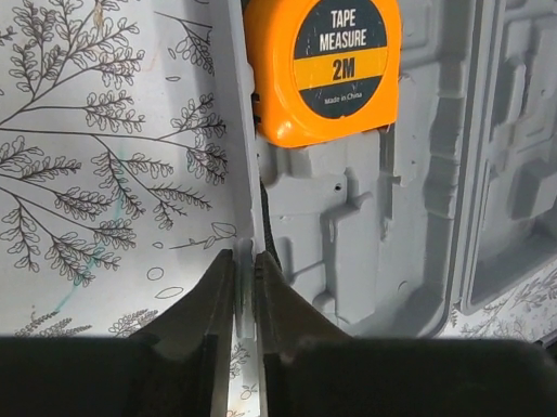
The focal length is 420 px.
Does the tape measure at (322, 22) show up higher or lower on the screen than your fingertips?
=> higher
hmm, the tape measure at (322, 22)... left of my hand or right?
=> right
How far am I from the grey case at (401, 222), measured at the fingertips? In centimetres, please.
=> 10.3 centimetres
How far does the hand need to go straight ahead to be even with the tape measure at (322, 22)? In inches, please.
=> 1.8 inches
